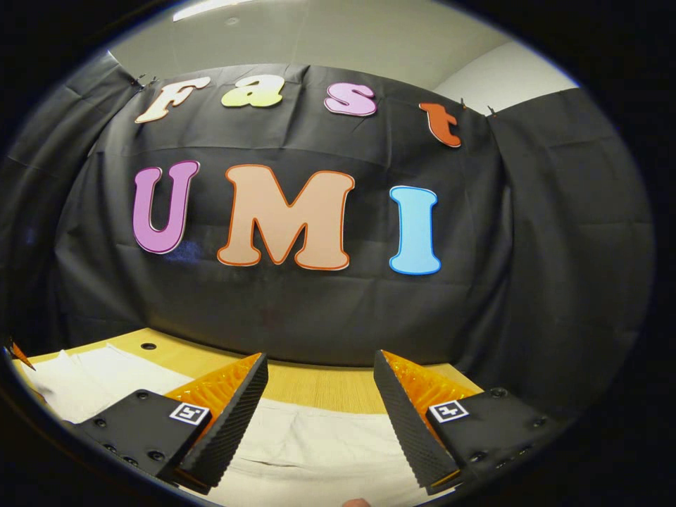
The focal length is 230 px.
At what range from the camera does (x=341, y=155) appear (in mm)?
616

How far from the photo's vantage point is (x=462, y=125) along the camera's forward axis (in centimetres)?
79.6

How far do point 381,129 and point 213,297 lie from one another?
0.81m

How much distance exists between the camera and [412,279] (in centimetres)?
63.6

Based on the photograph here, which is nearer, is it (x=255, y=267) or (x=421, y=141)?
(x=255, y=267)

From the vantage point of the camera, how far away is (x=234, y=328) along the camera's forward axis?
0.56 meters

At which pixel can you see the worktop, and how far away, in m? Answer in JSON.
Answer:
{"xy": [320, 384], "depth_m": 0.486}

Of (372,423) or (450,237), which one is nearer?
(372,423)

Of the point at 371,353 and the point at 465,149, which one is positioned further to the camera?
the point at 465,149

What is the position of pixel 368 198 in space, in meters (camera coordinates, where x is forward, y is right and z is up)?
(0.625, 0.089, 0.179)

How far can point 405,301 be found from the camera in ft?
2.07

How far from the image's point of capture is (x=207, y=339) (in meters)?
0.55

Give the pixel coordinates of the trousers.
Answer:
(306,443)

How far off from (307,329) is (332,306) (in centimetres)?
9.9

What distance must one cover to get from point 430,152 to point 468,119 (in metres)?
0.52

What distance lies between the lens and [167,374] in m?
0.35

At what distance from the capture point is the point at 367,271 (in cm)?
60.7

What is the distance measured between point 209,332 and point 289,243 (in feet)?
1.27

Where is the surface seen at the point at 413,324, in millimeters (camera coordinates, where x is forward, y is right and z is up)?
(634, 236, -246)
